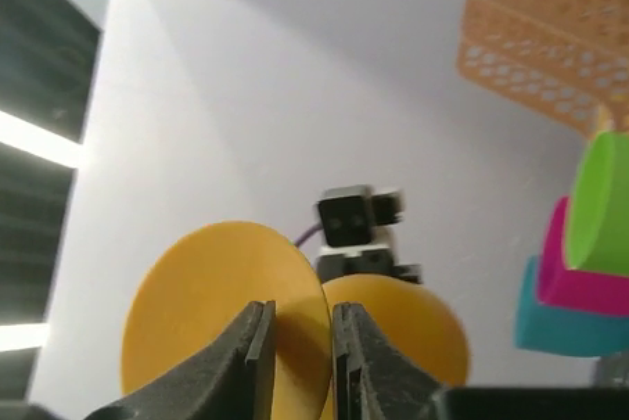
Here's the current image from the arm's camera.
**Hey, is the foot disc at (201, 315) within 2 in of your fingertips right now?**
yes

